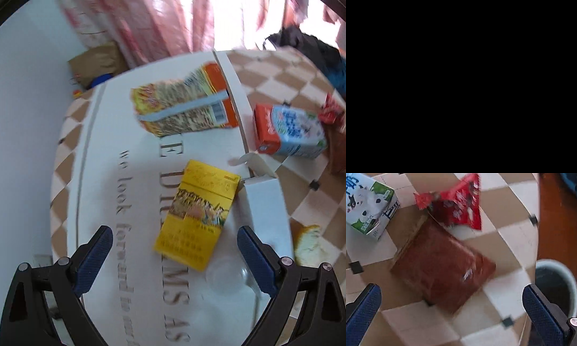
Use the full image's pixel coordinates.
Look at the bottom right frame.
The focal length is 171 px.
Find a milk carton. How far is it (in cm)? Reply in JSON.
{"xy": [356, 198], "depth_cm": 13.7}
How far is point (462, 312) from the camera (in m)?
0.159
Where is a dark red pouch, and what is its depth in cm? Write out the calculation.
Pixel: (444, 267)
Edge pixels: (408, 241), (474, 292)
Size in pixels = √((474 − 408)² + (292 − 241)²) = 83 px
True size ≈ 7.8 cm
Distance = focal length × true size ÷ size in pixels = 171 × 7.8 ÷ 83 = 16.1 cm
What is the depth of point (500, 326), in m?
0.158
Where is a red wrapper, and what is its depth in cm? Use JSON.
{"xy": [458, 203], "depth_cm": 14.3}
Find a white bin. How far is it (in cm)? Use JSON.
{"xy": [557, 291], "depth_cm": 41.1}
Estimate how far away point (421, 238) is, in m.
0.154
